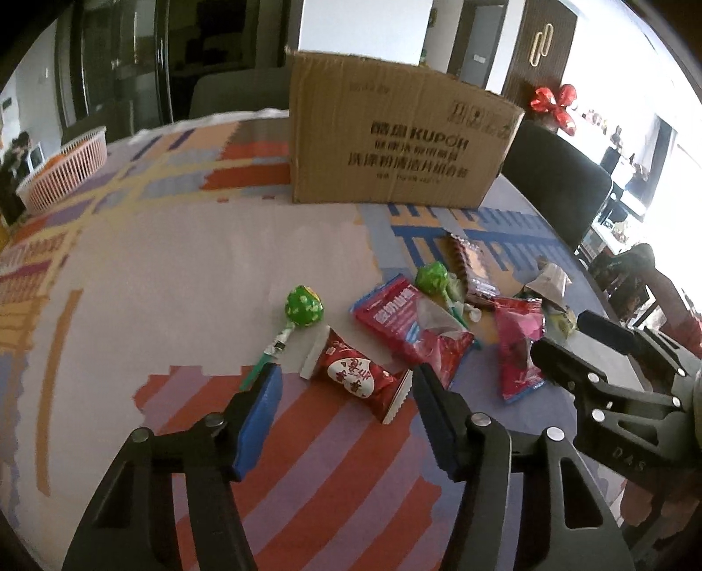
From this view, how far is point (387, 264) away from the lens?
0.219 m

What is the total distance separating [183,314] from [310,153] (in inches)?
6.60

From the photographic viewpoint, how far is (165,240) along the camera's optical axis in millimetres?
208

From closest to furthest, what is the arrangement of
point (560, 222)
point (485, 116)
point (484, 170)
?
point (485, 116)
point (484, 170)
point (560, 222)

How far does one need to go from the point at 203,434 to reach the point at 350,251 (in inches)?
7.17

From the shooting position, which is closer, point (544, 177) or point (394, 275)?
point (394, 275)

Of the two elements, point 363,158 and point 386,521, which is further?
point 363,158

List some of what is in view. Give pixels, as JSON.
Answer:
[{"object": "windows", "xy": [676, 145]}]

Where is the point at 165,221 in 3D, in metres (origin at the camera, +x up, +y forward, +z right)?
(0.080, 0.224, -0.188)

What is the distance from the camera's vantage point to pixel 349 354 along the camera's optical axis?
0.145 metres

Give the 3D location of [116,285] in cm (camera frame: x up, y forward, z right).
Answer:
(1.1, 17.0, -20.1)

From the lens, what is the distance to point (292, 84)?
169mm

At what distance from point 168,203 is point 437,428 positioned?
0.324 meters

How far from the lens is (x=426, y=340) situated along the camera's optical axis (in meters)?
0.161

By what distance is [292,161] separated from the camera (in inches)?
8.53

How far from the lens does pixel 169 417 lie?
0.123 meters

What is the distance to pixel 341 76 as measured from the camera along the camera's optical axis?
0.508 ft

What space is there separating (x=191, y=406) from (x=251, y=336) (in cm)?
6.0
